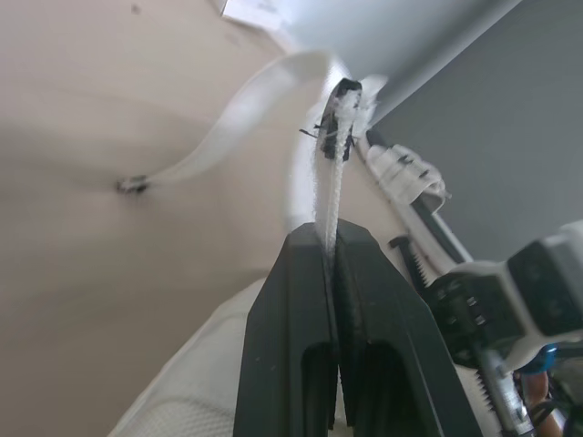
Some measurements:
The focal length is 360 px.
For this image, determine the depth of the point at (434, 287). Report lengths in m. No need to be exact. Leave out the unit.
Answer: 0.22
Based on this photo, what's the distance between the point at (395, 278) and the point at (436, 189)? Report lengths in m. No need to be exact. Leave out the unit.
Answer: 0.52
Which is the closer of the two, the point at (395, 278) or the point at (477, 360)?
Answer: point at (395, 278)
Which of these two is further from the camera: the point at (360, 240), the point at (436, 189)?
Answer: point at (436, 189)
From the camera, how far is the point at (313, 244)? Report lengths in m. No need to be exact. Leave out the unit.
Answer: 0.08
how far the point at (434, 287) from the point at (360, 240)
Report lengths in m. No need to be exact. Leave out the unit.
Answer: 0.17
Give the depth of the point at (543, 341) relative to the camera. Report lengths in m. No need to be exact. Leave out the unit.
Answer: 0.18
